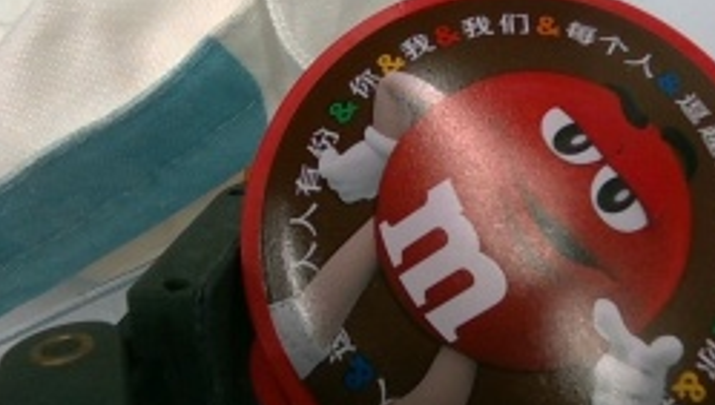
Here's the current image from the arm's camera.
Work out how far the spot at 334,78 is from the camera's viewpoint. (in cm) A rough figure will do. Answer in JSON.
=> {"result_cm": 8}
I want to know how far the spot at 231,363 is from the camera. (in cm) A rough figure will do. Answer in JSON.
=> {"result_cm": 8}
I'd like the distance from the camera to the spot at 624,346. (in cm) A rough figure will do. Answer in JSON.
=> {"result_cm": 7}
Checking: how far is the spot at 234,259 from my camera right now? (in cm) A rough figure will do. Answer in JSON.
=> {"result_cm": 8}
In this picture, how far from the camera is the spot at 432,392? (in cm) A rough figure will do. Answer in JSON.
=> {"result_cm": 7}
In three-dimensional space, how far apart are the spot at 624,346 and the spot at 334,78? (in cm) A rough figure will do. Answer in JSON.
=> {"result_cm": 5}
